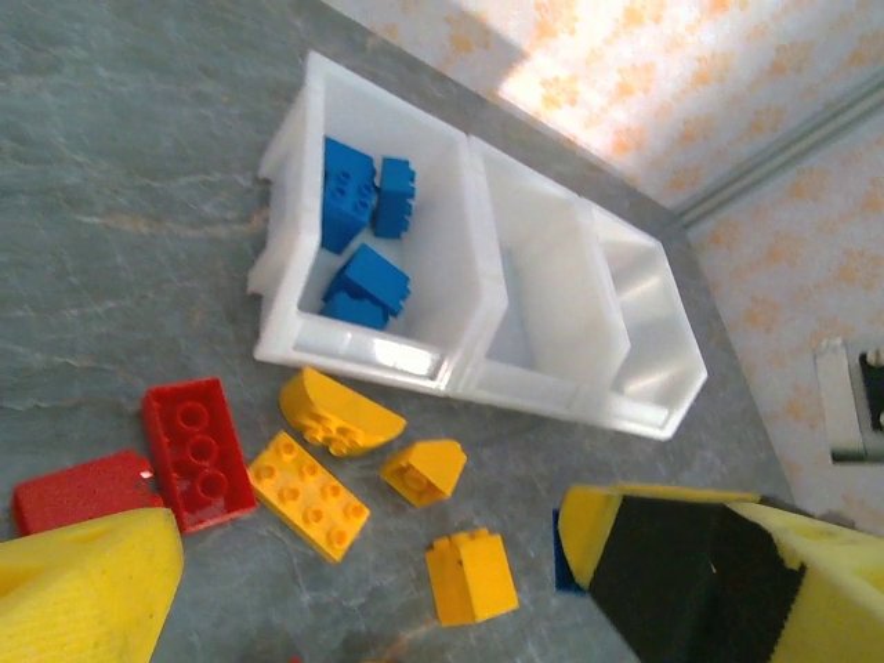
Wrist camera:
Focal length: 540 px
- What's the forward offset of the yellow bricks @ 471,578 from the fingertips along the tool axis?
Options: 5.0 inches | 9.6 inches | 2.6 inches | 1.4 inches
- 5.0 inches
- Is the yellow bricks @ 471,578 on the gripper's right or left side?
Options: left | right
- right
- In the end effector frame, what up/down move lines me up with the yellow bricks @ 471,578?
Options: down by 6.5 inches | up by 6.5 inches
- down by 6.5 inches
